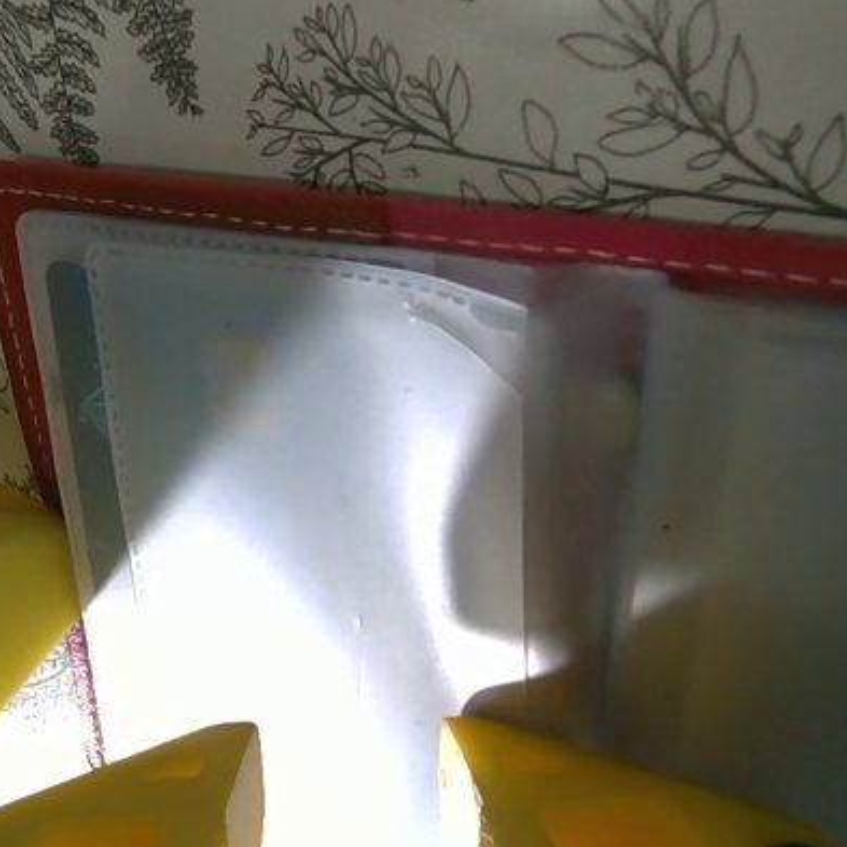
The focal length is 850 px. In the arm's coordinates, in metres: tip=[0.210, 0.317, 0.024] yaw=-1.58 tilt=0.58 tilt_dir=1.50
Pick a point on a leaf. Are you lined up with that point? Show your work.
Leaf: at (537, 123)
Where the gripper would land: (416, 690)
Error right in the image ≈ 0.012 m
Error up in the image ≈ 0.066 m
Image right, in the arm's axes = (cos(yaw), sin(yaw)) = (cos(-1.58), sin(-1.58)) = (-0.009, -1.000)
Image up, in the arm's axes = (-sin(yaw), cos(yaw)) = (1.000, -0.009)
Move = error right × image right + error up × image up = 0.012 × (-0.009, -1.000) + 0.066 × (1.000, -0.009) = (0.066, -0.013) m
Target = tip + move = (0.210, 0.317) + (0.066, -0.013) = (0.276, 0.304) m
Length of the move = √(0.066² + (-0.013)²) = 0.067 m
Lined up (within 0.02 m)? 0.067 ≥ 0.02, so no
